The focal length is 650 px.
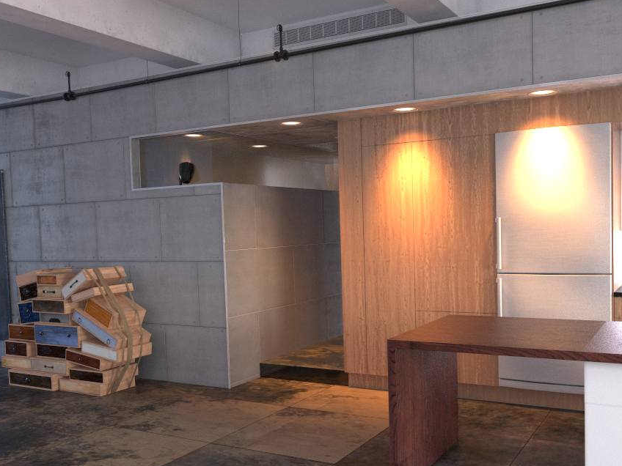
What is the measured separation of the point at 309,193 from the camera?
8.21 metres

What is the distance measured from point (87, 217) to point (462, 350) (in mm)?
5475

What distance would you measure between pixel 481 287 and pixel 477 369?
763 mm

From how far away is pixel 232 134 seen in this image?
7.25m

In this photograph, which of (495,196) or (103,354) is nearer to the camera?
(495,196)

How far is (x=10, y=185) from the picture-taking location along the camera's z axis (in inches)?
335

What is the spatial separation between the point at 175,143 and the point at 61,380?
9.21ft

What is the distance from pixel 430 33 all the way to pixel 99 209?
431cm

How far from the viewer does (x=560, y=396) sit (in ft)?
18.2

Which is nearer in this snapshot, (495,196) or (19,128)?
(495,196)

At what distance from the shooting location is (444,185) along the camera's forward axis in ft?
19.7

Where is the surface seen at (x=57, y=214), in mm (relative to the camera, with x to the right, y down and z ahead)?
(-3073, -222, 8056)

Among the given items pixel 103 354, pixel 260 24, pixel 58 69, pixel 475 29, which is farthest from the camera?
pixel 58 69

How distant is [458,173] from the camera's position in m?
5.94

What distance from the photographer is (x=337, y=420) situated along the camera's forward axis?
17.9ft

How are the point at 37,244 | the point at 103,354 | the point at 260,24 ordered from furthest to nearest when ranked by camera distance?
the point at 37,244 → the point at 260,24 → the point at 103,354

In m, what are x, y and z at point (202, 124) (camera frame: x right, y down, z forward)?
(-1.12, -1.12, 6.85)

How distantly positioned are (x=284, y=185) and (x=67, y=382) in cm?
335

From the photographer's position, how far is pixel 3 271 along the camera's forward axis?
338 inches

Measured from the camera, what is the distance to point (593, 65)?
4.87 meters

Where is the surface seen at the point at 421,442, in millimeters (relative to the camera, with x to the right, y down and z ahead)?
(729, 1387, 4201)

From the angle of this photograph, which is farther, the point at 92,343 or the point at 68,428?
the point at 92,343

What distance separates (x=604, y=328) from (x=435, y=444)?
4.54 feet
